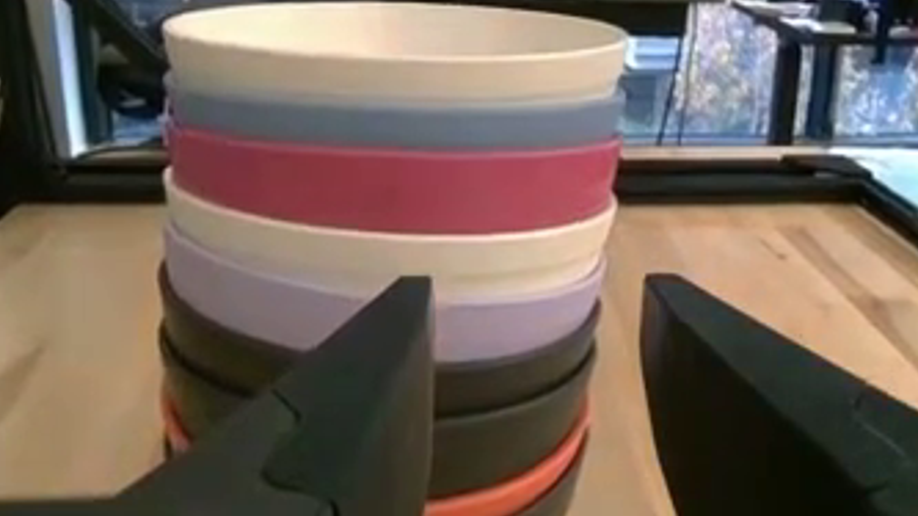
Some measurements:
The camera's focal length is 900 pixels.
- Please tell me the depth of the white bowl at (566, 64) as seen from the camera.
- 23 centimetres.
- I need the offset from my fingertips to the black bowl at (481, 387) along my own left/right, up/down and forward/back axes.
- Left: 1 centimetre, then down: 9 centimetres, then forward: 11 centimetres.
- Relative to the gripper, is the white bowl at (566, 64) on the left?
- No.
